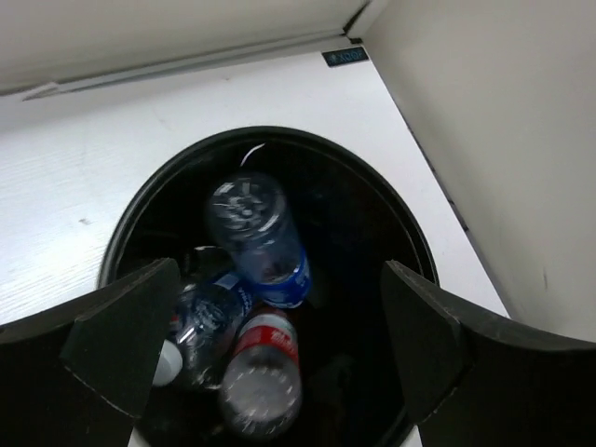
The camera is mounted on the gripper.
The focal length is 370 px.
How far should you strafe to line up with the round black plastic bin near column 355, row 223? Close to 6.1 cm right.
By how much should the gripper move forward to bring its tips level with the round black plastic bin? 12.7 cm forward.
